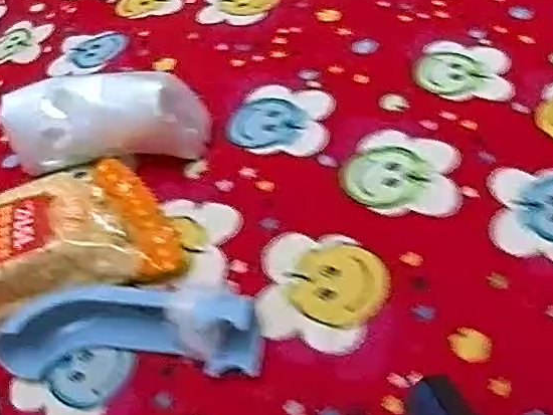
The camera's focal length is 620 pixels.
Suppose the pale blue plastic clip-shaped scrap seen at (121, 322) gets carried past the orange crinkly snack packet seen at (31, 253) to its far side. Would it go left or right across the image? Left.
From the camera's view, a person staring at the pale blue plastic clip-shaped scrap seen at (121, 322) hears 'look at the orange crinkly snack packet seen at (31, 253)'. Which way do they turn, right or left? Left.
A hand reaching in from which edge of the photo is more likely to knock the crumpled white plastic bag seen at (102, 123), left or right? Left.
